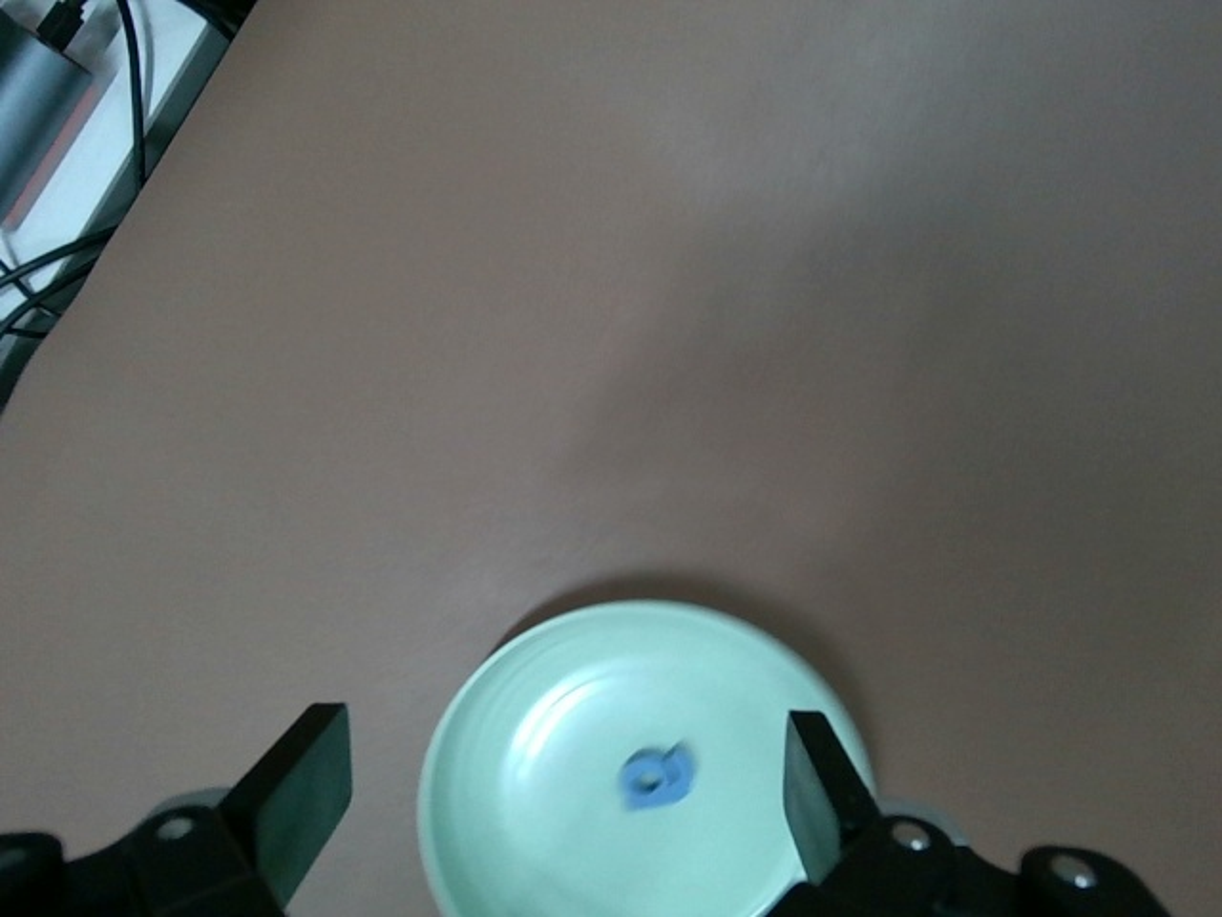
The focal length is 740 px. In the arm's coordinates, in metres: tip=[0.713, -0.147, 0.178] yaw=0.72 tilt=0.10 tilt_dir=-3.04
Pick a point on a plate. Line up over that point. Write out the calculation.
Plate: pixel (600, 782)
Spot straight below the gripper: (623, 599)
Gap right in the image ≈ -0.015 m
Gap up in the image ≈ -0.092 m
Image right, in the arm's axes = (cos(yaw), sin(yaw)) = (cos(0.72), sin(0.72)) = (0.752, 0.659)
Image up, in the arm's axes = (-sin(yaw), cos(yaw)) = (-0.659, 0.752)
Move = gap right · image right + gap up · image up = -0.015 · (0.752, 0.659) + (-0.092) · (-0.659, 0.752) = (0.049, -0.079) m
Target = tip + move = (0.713, -0.147) + (0.049, -0.079) = (0.762, -0.226) m
Length of the move = √(0.049² + (-0.079)²) = 0.093 m
Already lined up (within 0.02 m)? 0.093 ≥ 0.02, so no
